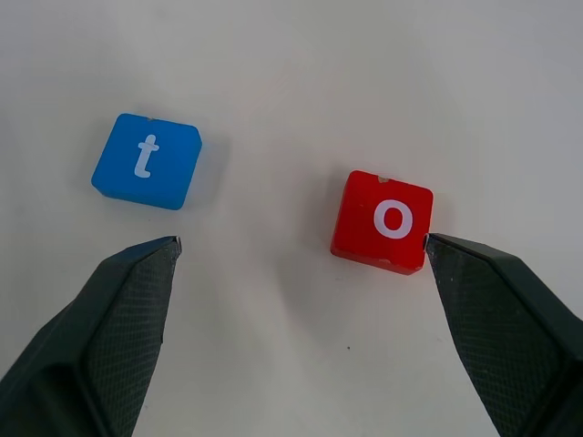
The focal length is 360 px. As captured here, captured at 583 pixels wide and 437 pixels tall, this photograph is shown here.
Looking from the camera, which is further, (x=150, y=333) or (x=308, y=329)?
(x=308, y=329)

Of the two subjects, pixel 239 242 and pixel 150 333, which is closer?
pixel 150 333

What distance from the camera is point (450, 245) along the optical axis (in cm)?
9.1

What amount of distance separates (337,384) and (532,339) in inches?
3.19

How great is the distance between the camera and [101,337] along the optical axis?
0.060 m

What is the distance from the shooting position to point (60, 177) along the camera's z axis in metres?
0.148

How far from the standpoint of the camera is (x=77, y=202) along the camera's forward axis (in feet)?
0.477

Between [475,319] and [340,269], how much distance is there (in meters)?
0.067

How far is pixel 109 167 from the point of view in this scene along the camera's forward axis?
138mm

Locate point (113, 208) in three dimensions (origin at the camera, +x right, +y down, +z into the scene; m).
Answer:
(-0.071, -0.004, 0.146)

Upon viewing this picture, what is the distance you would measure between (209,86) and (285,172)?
5.5 centimetres

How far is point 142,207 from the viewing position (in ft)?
0.483

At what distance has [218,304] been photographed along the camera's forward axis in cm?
13.7

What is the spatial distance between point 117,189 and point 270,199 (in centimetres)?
5.9

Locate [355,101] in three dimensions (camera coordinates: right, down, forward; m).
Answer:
(0.032, -0.054, 0.166)

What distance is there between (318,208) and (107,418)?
10.6cm

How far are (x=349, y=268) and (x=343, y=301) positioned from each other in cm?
1.3

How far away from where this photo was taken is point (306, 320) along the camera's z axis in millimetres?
137

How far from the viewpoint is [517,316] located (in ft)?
0.214

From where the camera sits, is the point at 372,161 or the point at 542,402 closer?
the point at 542,402

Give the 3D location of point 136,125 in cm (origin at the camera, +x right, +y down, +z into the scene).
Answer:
(-6.0, -3.7, 14.4)
